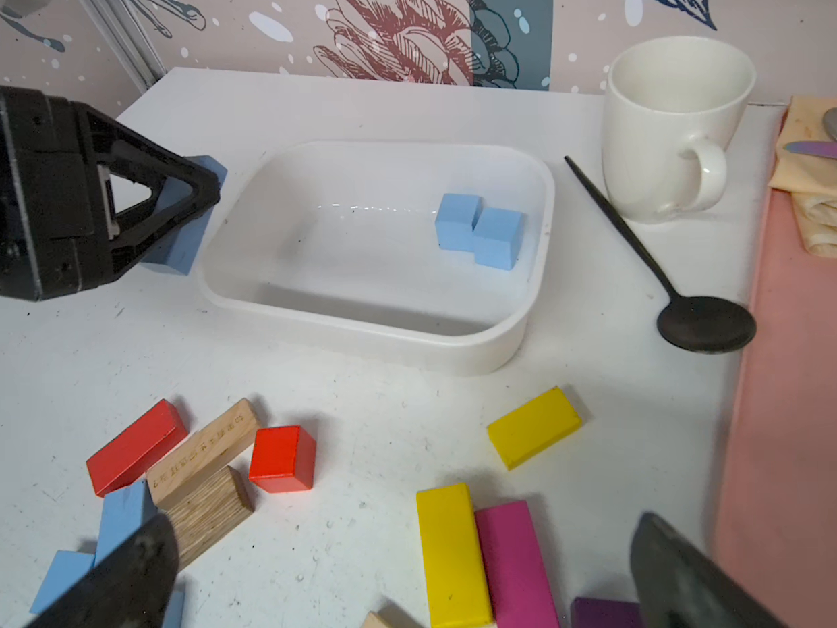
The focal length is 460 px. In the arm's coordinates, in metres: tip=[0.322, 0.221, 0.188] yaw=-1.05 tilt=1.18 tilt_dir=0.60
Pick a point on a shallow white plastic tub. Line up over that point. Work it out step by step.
Shallow white plastic tub: at (497, 341)
Going straight down, the gripper lands at: (465, 623)
Gap right in the image ~ 0.029 m
Gap up in the image ~ 0.117 m
Image right, in the arm's axes = (cos(yaw), sin(yaw)) = (cos(-1.05), sin(-1.05)) = (0.498, -0.867)
Image up, in the arm's axes = (-sin(yaw), cos(yaw)) = (0.867, 0.498)
Move = gap right * image right + gap up * image up = 0.029 * (0.498, -0.867) + 0.117 * (0.867, 0.498) = (0.116, 0.033) m
Target = tip + move = (0.322, 0.221) + (0.116, 0.033) = (0.438, 0.254) m
Distance to move = sqrt(0.116**2 + 0.033**2) = 0.121 m
Lined up already (within 0.02 m)? 0.121 >= 0.02, so no
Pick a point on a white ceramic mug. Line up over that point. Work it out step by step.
White ceramic mug: at (672, 135)
Going straight down, the gripper lands at: (465, 623)
Gap right in the image ~ 0.147 m
Gap up in the image ~ 0.216 m
Image right, in the arm's axes = (cos(yaw), sin(yaw)) = (cos(-1.05), sin(-1.05)) = (0.498, -0.867)
Image up, in the arm's axes = (-sin(yaw), cos(yaw)) = (0.867, 0.498)
Move = gap right * image right + gap up * image up = 0.147 * (0.498, -0.867) + 0.216 * (0.867, 0.498) = (0.260, -0.020) m
Target = tip + move = (0.322, 0.221) + (0.260, -0.020) = (0.582, 0.201) m
Distance to move = sqrt(0.260**2 + (-0.020)**2) = 0.261 m
Lined up already (within 0.02 m)? 0.261 >= 0.02, so no
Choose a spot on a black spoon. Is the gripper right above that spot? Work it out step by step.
Black spoon: at (706, 324)
Going straight down, the gripper lands at: (465, 623)
Gap right in the image ~ 0.156 m
Gap up in the image ~ 0.137 m
Image right, in the arm's axes = (cos(yaw), sin(yaw)) = (cos(-1.05), sin(-1.05)) = (0.498, -0.867)
Image up, in the arm's axes = (-sin(yaw), cos(yaw)) = (0.867, 0.498)
Move = gap right * image right + gap up * image up = 0.156 * (0.498, -0.867) + 0.137 * (0.867, 0.498) = (0.196, -0.067) m
Target = tip + move = (0.322, 0.221) + (0.196, -0.067) = (0.518, 0.154) m
Distance to move = sqrt(0.196**2 + (-0.067)**2) = 0.207 m
Lined up (within 0.02 m)? 0.207 >= 0.02, so no
